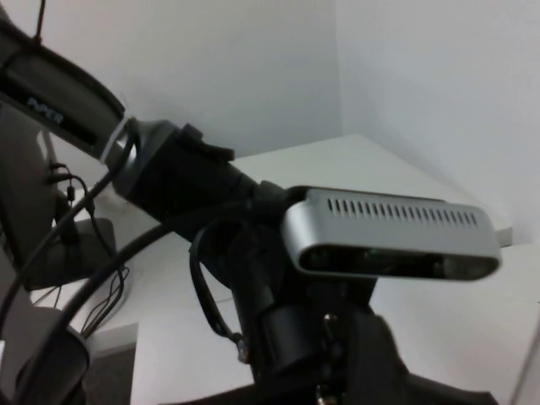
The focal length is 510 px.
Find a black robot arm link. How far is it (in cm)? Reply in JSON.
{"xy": [51, 97], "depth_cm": 30.4}
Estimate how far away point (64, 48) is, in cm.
109.3
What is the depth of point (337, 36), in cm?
114.6
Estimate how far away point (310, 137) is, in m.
1.255
